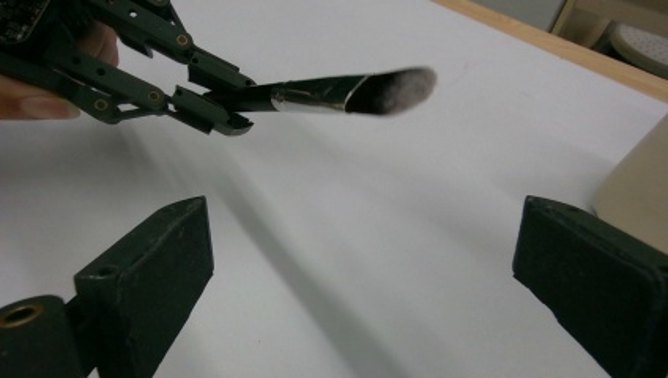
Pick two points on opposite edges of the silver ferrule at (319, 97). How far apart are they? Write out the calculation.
True span ≈ 1.2 cm
Endpoints: (318, 78), (321, 111)
Span in the image = √((321 - 318)² + (111 - 78)²) = 33 px
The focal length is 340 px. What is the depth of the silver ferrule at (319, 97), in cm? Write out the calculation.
Distance = focal length · true span / span in the image = 340 · 1.2 / 33 = 12.4 cm
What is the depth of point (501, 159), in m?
0.253
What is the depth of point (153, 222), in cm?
7.6
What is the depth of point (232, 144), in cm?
25.6
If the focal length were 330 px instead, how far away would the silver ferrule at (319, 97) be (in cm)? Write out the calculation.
Distance = focal length · true span / span in the image = 330 · 1.2 / 33 = 12.0 cm
